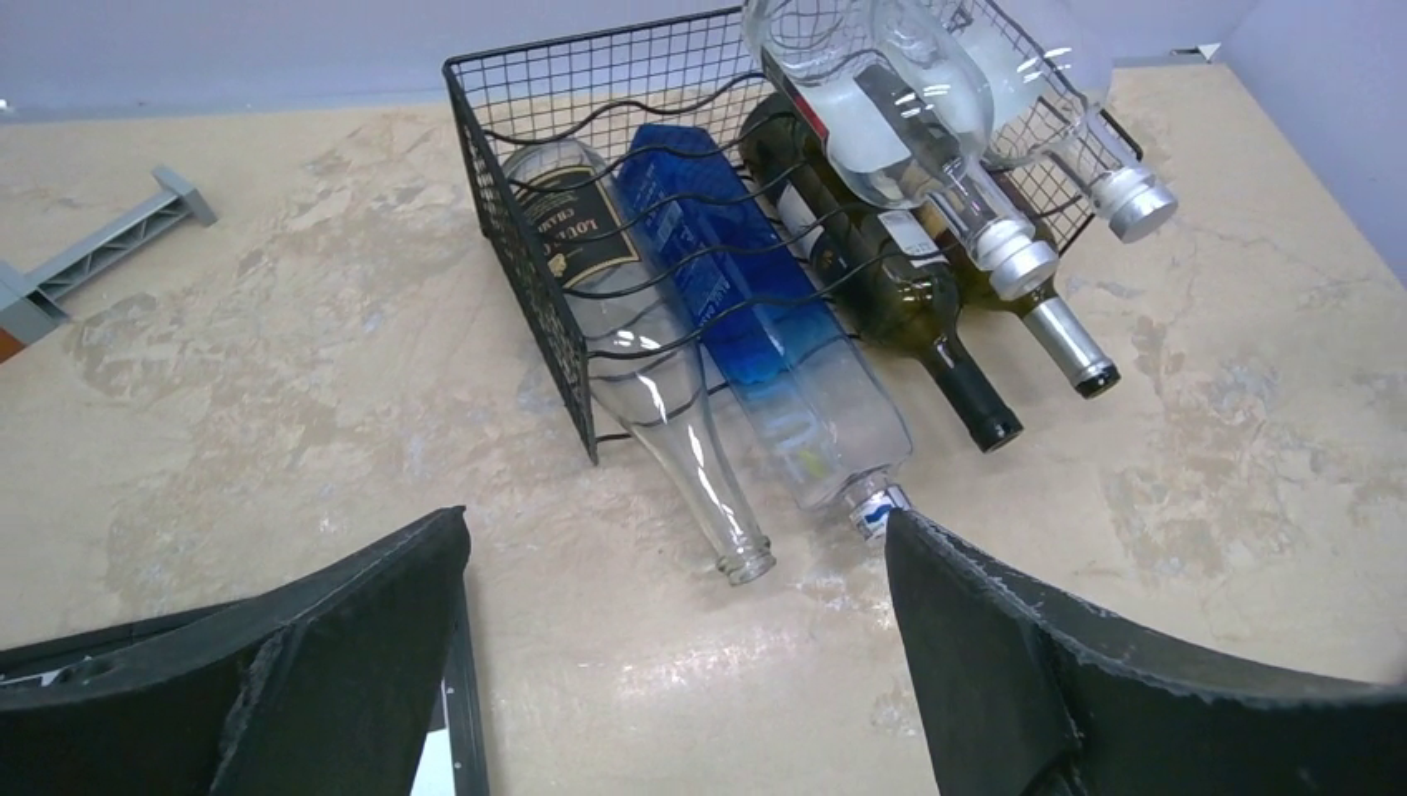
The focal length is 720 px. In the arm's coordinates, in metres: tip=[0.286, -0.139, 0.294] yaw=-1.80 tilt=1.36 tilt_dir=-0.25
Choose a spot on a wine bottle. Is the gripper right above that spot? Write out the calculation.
Wine bottle: pixel (1042, 310)
Going straight down, the gripper lands at: (629, 698)
Offset right in the picture ≈ 0.263 m
Offset up in the picture ≈ 0.243 m
Picture right, in the arm's axes = (cos(yaw), sin(yaw)) = (cos(-1.80), sin(-1.80)) = (-0.227, -0.974)
Picture up, in the arm's axes = (-sin(yaw), cos(yaw)) = (0.974, -0.227)
Move = offset right · picture right + offset up · picture up = 0.263 · (-0.227, -0.974) + 0.243 · (0.974, -0.227) = (0.177, -0.311) m
Goal = tip + move = (0.286, -0.139) + (0.177, -0.311) = (0.463, -0.450) m
Distance to move = √(0.177² + (-0.311)²) = 0.358 m
Lined up (within 0.02 m)? 0.358 ≥ 0.02, so no
